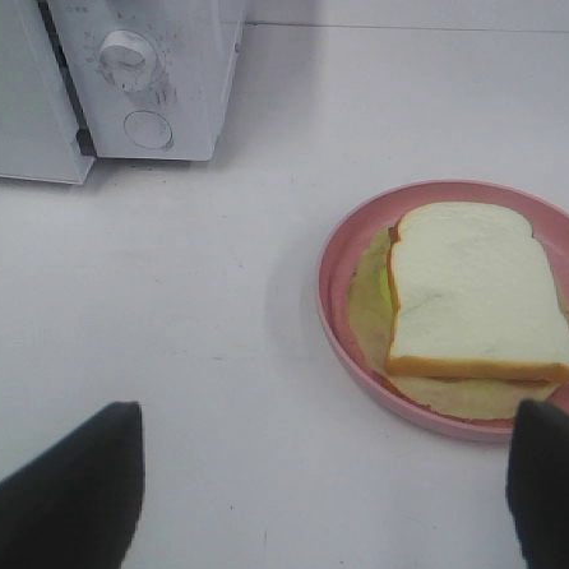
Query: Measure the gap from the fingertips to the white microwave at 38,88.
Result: About 44.1 centimeters from the white microwave at 38,88.
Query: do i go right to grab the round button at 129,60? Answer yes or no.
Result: no
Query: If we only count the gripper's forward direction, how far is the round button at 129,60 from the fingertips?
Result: Approximately 35.7 centimeters.
